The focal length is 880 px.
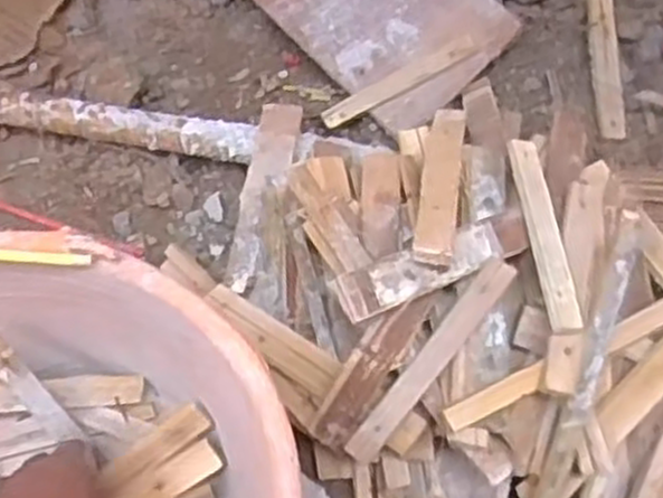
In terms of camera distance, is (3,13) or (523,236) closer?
(523,236)

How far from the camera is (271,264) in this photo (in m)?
0.70

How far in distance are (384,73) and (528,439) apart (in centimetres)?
36.9

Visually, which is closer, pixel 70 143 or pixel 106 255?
pixel 106 255

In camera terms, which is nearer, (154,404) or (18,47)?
(154,404)

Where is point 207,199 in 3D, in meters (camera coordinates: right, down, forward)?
(-0.112, -0.044, 0.791)

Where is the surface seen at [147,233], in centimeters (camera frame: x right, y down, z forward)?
(-16.5, -1.4, 78.4)

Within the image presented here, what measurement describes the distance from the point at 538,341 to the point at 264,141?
0.935ft

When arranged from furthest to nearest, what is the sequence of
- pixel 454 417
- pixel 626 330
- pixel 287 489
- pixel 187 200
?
pixel 187 200
pixel 626 330
pixel 454 417
pixel 287 489

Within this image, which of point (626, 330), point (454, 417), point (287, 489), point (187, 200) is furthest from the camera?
point (187, 200)

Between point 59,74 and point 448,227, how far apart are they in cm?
45.0

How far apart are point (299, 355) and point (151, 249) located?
0.21m

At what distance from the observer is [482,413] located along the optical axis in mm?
579

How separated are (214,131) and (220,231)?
3.46 inches

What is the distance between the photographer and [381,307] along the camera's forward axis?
559 mm

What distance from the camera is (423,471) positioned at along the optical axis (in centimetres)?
66.5

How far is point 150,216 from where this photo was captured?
789mm

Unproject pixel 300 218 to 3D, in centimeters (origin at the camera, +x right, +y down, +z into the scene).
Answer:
(-2.4, -2.3, 67.7)

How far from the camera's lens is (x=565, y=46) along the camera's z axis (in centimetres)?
85.9

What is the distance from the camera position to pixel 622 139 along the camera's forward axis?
0.81 metres

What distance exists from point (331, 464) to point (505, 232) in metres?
0.22

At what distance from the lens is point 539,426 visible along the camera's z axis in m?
0.61

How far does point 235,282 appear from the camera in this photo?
0.70m
